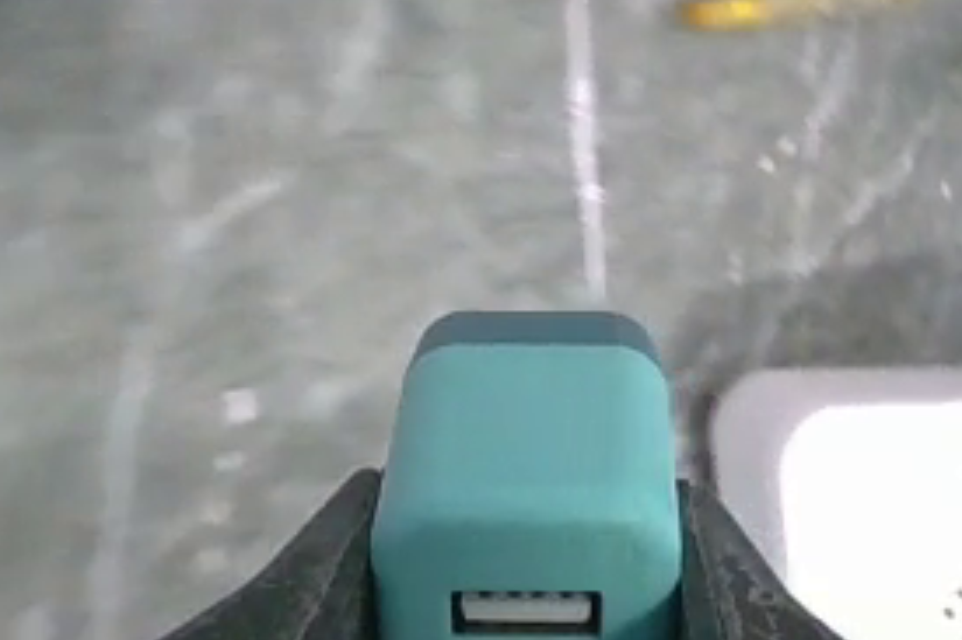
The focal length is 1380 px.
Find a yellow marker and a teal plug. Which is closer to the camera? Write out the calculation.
Yellow marker: pixel (757, 5), depth ≈ 36.2 cm
Teal plug: pixel (529, 512), depth ≈ 11.1 cm
Comparison: 11.1 < 36.2
Closer to the camera: teal plug
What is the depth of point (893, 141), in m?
0.42
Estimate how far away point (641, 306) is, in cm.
35.1
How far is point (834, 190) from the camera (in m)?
0.41
